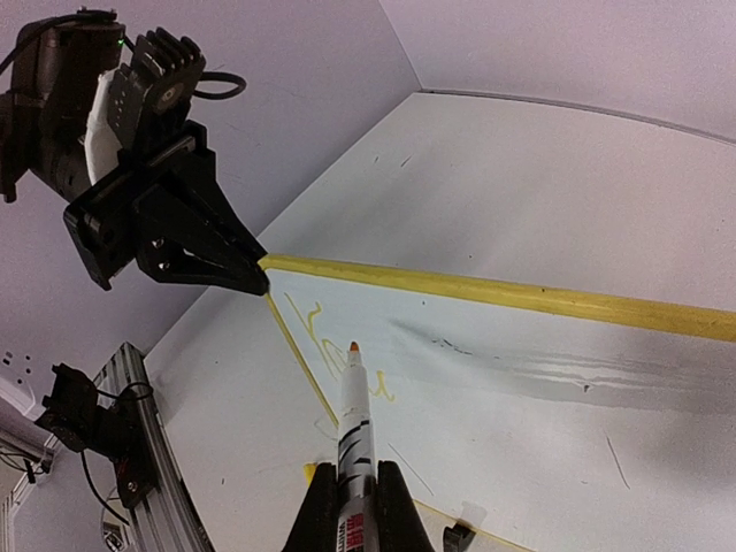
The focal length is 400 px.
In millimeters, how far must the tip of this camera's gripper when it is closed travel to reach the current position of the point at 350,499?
12

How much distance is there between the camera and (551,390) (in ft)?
0.382

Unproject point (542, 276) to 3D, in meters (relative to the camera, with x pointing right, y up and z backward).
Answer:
(0.173, 0.001, -0.349)

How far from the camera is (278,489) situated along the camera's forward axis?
13.29 inches

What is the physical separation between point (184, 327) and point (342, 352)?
485 mm

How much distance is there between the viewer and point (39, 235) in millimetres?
456

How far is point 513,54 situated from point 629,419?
59.6 cm

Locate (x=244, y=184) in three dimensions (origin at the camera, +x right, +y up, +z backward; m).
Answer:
(-0.191, 0.154, -0.626)

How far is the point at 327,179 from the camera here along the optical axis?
25.68 inches

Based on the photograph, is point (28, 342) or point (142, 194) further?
point (28, 342)

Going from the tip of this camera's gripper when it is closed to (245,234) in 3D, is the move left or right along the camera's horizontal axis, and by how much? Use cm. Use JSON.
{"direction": "left", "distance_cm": 6.1}

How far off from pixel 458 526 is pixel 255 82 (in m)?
0.636

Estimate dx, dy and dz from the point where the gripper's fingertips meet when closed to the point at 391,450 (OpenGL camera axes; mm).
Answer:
(17, -54, -132)

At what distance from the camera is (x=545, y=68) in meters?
0.498

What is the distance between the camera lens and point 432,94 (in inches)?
26.69

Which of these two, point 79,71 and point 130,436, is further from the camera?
point 130,436

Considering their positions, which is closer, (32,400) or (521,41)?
(32,400)

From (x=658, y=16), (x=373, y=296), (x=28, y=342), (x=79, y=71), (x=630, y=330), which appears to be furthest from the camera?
(x=28, y=342)

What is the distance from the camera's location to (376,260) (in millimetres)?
471

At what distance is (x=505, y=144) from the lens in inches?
19.36

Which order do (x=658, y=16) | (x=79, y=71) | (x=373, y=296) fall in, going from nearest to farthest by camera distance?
(x=373, y=296)
(x=79, y=71)
(x=658, y=16)

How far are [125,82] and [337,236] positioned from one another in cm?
42.4

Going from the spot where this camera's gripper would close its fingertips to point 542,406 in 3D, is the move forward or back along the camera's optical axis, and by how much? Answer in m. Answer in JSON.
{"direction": "forward", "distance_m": 0.030}

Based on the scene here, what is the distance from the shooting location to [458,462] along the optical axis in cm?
18.7

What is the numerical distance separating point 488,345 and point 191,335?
54.0 cm

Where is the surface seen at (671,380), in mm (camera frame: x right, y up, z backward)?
(85, -28, -82)

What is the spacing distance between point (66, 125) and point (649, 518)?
37.6cm
